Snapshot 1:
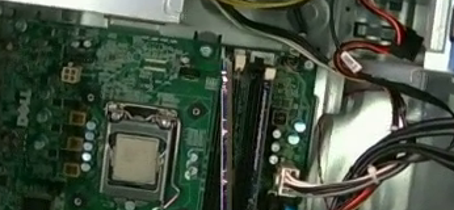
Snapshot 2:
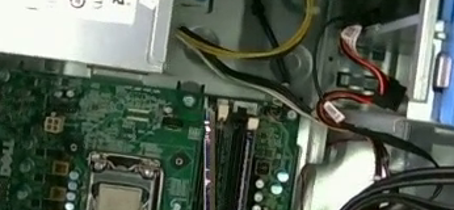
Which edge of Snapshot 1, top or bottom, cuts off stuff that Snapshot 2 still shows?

Top

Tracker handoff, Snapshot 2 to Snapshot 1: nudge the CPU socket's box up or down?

Up

